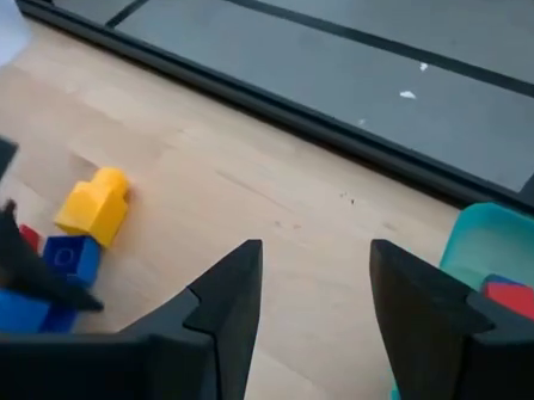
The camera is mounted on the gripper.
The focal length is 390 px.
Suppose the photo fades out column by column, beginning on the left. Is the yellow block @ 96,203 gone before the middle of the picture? yes
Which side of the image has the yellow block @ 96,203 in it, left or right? left
